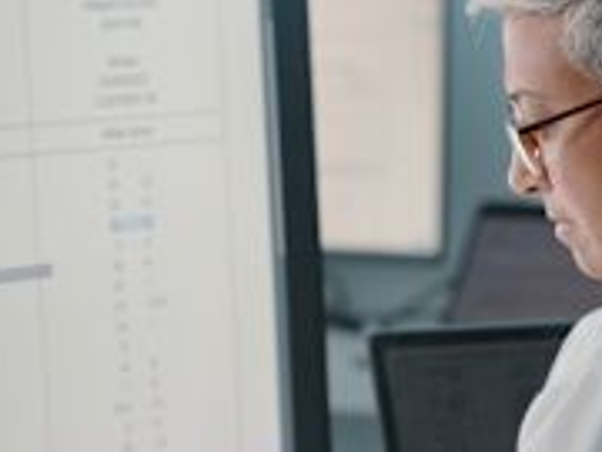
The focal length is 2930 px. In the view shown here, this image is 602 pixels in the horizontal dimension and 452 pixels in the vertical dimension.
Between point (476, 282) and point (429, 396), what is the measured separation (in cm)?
131

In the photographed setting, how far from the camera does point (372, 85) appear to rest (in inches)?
143

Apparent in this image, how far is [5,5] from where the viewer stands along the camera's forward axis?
1859 mm

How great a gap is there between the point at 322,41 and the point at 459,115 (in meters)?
0.19

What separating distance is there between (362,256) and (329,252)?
0.19ft

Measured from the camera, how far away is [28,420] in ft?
6.13

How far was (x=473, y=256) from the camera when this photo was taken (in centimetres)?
347

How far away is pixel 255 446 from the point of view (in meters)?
2.02

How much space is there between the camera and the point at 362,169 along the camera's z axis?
3.64 meters

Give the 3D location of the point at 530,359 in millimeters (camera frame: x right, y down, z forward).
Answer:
(169, 99, 2161)

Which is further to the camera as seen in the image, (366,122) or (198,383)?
(366,122)

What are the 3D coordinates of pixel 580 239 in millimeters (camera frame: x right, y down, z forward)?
(158, 8, 1662)

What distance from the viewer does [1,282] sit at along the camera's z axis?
1.84m

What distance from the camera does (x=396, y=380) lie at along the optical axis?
2127mm

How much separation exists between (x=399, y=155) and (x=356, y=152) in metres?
0.06

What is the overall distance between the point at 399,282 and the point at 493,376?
1.55m

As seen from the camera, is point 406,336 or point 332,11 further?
point 332,11

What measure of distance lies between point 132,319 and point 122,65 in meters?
0.17

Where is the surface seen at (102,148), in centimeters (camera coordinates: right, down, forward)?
(-13, -5, 191)

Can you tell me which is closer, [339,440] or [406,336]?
[406,336]

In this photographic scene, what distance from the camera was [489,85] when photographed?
3.65 m
